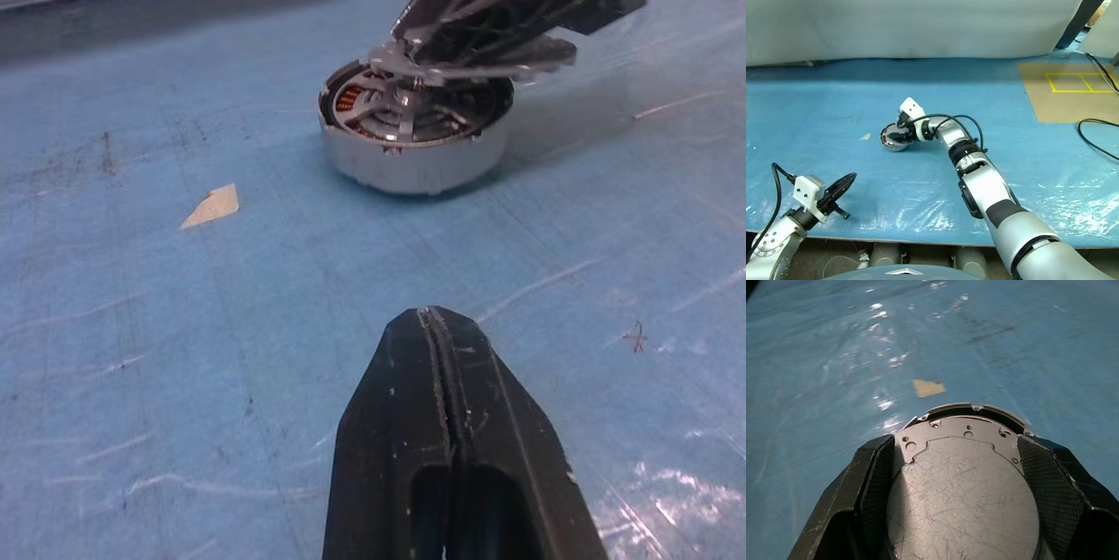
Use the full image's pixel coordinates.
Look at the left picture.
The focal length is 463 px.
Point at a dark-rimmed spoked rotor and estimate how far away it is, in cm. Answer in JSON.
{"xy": [400, 104], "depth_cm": 19.6}
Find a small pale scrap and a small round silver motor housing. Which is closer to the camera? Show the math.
Small pale scrap: pixel (211, 207), depth ≈ 22.5 cm
Small round silver motor housing: pixel (407, 163), depth ≈ 19.7 cm
Depths: 19.7 < 22.5
Closer: small round silver motor housing
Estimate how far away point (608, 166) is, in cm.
21.3
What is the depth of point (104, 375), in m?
0.160
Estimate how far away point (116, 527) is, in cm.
12.4
